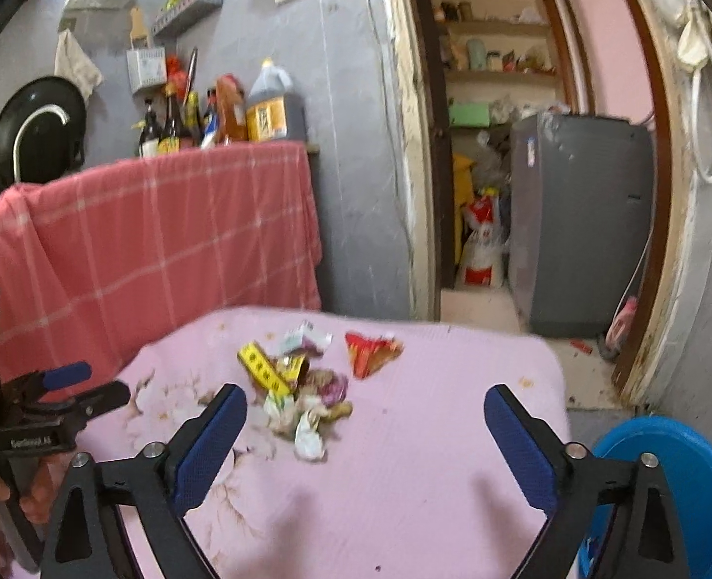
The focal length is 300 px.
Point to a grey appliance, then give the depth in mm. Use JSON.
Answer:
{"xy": [576, 219], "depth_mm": 798}

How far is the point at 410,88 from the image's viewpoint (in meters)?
0.551

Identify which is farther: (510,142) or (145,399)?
(510,142)

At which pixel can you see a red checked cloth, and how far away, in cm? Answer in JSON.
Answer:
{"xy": [145, 234], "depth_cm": 30.8}

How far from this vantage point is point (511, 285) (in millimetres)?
1311

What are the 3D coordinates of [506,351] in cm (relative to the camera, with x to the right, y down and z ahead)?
(14.2, 5.8, 25.6)

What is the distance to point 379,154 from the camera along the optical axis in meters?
0.634

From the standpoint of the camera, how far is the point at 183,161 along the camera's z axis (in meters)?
0.339

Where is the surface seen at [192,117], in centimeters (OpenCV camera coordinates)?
(-45.7, -48.3, 65.1)

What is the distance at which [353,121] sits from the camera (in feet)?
2.027

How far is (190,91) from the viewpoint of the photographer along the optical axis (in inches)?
28.03

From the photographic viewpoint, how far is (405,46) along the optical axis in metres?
0.506

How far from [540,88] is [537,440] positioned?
2.096 meters

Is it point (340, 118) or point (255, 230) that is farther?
point (340, 118)

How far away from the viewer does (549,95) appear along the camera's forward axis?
4.241ft

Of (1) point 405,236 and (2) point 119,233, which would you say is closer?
(2) point 119,233

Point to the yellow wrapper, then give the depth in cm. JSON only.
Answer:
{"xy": [263, 371], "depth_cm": 22.7}

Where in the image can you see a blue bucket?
(700, 505)

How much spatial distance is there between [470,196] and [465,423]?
148.1 cm

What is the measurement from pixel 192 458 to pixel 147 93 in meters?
1.067

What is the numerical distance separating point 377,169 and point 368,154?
41 millimetres
